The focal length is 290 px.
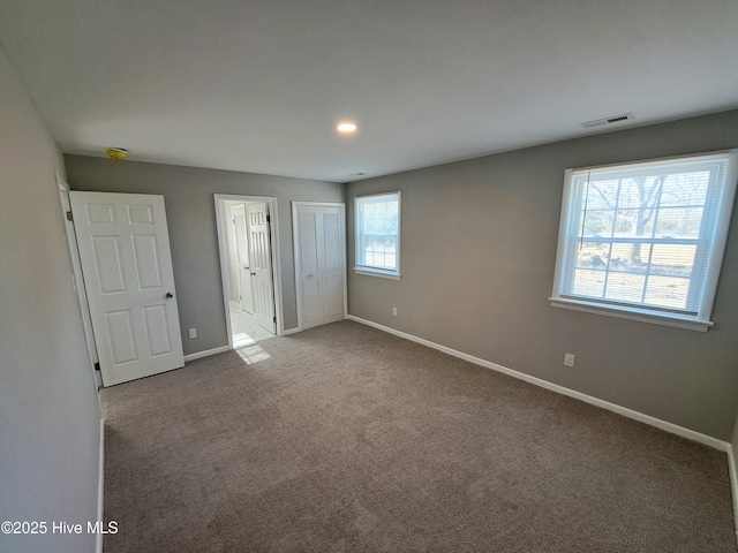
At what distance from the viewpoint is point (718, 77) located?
4.95 ft

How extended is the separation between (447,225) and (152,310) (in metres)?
3.56

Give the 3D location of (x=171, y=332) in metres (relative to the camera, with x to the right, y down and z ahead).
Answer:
(-2.32, 0.66, 3.44)

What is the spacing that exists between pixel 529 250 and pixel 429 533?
2483 millimetres

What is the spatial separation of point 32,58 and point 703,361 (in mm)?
4307

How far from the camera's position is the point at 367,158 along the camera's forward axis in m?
3.21

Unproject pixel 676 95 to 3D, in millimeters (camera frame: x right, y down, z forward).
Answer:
(1790, -1058, 1704)

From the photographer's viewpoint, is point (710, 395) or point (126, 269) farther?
point (126, 269)

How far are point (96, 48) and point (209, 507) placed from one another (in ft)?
7.84

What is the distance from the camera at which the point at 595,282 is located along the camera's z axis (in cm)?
261

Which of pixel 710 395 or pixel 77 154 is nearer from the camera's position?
pixel 710 395

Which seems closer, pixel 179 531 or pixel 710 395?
pixel 179 531

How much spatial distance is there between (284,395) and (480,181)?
3050 millimetres

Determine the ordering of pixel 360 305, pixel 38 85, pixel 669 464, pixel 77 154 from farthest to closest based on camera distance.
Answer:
pixel 360 305
pixel 77 154
pixel 669 464
pixel 38 85

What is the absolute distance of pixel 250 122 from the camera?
6.75ft

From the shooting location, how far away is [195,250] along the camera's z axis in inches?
141

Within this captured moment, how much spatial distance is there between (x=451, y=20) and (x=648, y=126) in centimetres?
214

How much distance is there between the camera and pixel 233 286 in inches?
246

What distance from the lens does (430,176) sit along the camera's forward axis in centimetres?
370

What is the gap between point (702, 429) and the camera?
86.7 inches

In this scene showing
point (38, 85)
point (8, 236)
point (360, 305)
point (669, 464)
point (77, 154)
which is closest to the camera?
point (8, 236)

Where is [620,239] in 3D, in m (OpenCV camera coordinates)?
(2.09, -0.31, 2.43)

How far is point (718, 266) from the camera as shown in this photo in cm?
203
